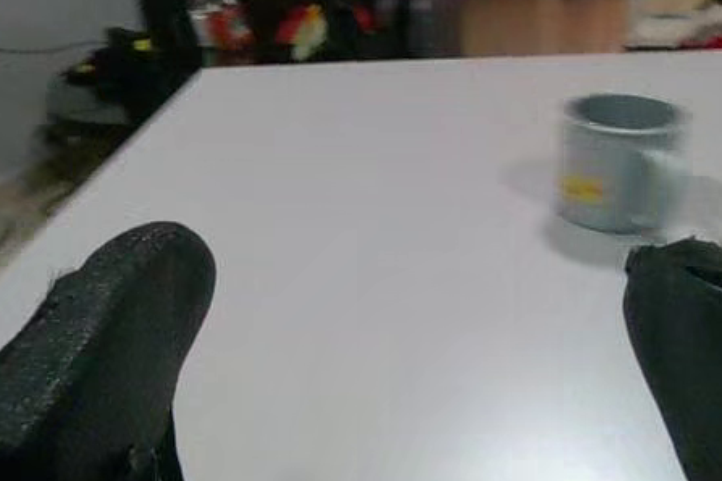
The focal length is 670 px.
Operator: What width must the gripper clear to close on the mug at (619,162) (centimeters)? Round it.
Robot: Close to 6 cm.
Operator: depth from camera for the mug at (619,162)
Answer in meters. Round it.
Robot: 0.39 m, roughly.
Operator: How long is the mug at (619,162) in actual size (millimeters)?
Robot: Around 94 mm long.
